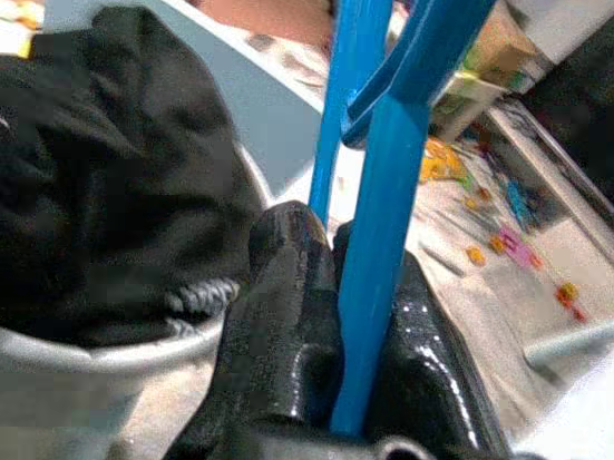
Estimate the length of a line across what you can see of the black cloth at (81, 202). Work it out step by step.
True size: about 22.0 cm
Endpoints: (31, 50), (127, 341)
Size in the image = sqrt((127 - 31)^2 + (341 - 50)^2) = 306 px
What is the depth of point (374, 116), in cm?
6.2
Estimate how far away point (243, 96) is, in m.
0.519
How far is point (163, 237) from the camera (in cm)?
31.0
